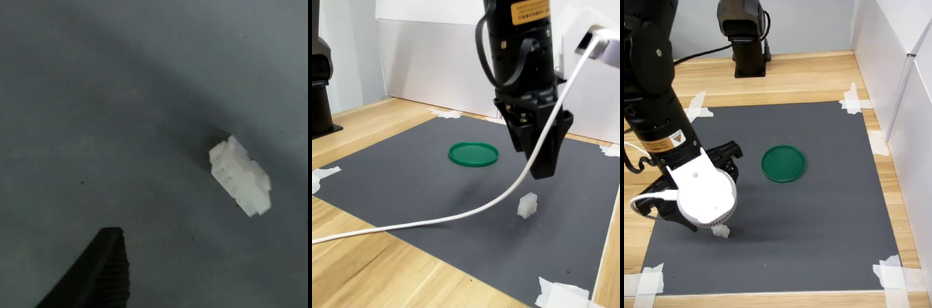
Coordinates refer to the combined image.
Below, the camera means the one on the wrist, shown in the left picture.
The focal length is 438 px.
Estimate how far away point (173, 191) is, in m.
0.170
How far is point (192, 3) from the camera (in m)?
0.153
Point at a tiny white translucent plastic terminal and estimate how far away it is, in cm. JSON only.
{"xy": [241, 175], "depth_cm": 15.7}
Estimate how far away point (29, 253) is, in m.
0.175
